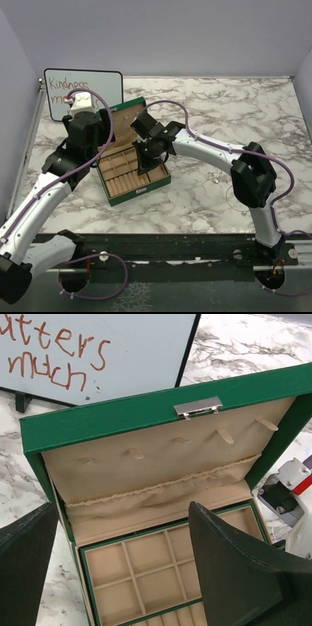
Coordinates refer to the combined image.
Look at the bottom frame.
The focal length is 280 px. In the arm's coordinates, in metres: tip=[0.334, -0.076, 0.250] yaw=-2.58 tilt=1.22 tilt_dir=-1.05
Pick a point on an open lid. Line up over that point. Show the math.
Open lid: at (150, 450)
Going straight down, the gripper lands at: (111, 543)
Gap right in the picture ≈ 0.028 m
Gap up in the picture ≈ 0.066 m
Picture right, in the arm's axes = (cos(yaw), sin(yaw)) = (cos(-2.58), sin(-2.58)) = (-0.846, -0.533)
Picture up, in the arm's axes = (-sin(yaw), cos(yaw)) = (0.533, -0.846)
Move = gap right · picture right + gap up · picture up = 0.028 · (-0.846, -0.533) + 0.066 · (0.533, -0.846) = (0.011, -0.071) m
Goal = tip + move = (0.334, -0.076) + (0.011, -0.071) = (0.345, -0.147) m
Length of the move = √(0.011² + (-0.071)²) = 0.072 m
Lined up to begin with (within 0.02 m)? 0.072 ≥ 0.02, so no
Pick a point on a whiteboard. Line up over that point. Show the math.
Whiteboard: at (72, 347)
Going straight down, the gripper lands at: (111, 543)
Gap right in the picture ≈ -0.053 m
Gap up in the picture ≈ 0.233 m
Picture right, in the arm's axes = (cos(yaw), sin(yaw)) = (cos(-2.58), sin(-2.58)) = (-0.846, -0.533)
Picture up, in the arm's axes = (-sin(yaw), cos(yaw)) = (0.533, -0.846)
Move = gap right · picture right + gap up · picture up = -0.053 · (-0.846, -0.533) + 0.233 · (0.533, -0.846) = (0.169, -0.169) m
Goal = tip + move = (0.334, -0.076) + (0.169, -0.169) = (0.503, -0.245) m
Length of the move = √(0.169² + (-0.169)²) = 0.239 m
Lined up to begin with (within 0.02 m)? 0.239 ≥ 0.02, so no
